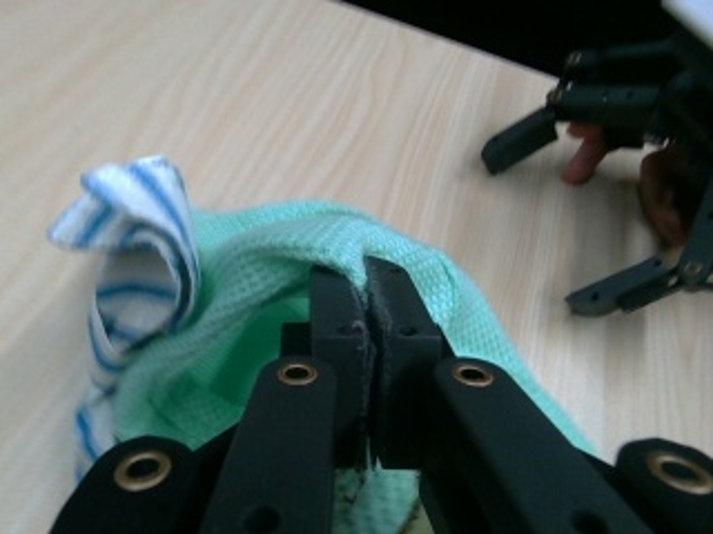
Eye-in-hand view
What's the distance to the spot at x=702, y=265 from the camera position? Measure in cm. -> About 20.2 cm from the camera.
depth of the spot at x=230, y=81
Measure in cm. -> Close to 28.5 cm.
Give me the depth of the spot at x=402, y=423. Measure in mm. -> About 79 mm.
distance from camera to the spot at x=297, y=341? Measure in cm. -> 8.7 cm, roughly.
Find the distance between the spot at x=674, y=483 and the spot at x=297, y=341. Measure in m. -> Approximately 0.056 m.
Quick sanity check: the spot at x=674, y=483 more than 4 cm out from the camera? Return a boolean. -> true
